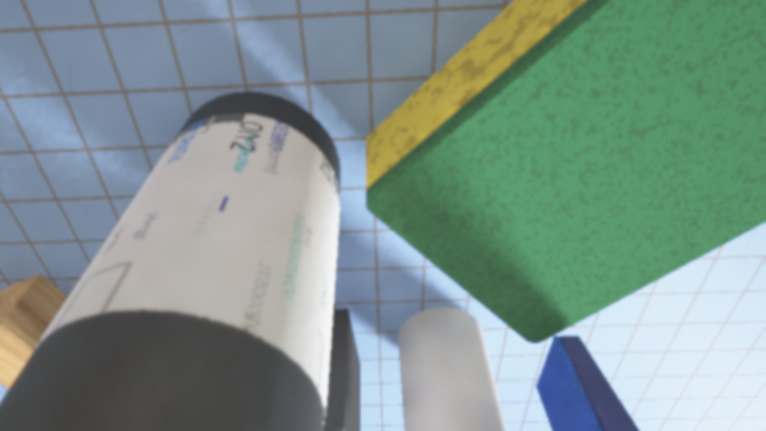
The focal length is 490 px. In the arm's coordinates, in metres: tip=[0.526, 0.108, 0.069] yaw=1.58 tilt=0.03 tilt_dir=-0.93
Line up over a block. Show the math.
Block: at (8, 327)
Going straight down, the gripper lands at: (381, 277)
Gap right in the image ≈ -0.121 m
Gap up in the image ≈ -0.002 m
Image right, in the arm's axes = (cos(yaw), sin(yaw)) = (cos(1.58), sin(1.58)) = (-0.009, 1.000)
Image up, in the arm's axes = (-sin(yaw), cos(yaw)) = (-1.000, -0.009)
Move = gap right * image right + gap up * image up = -0.121 * (-0.009, 1.000) + (-0.002) * (-1.000, -0.009) = (0.003, -0.121) m
Goal = tip + move = (0.526, 0.108) + (0.003, -0.121) = (0.529, -0.013) m
Distance to move = sqrt(0.003^2 + (-0.121)^2) = 0.121 m
Already lined up (within 0.02 m)? 0.121 >= 0.02, so no
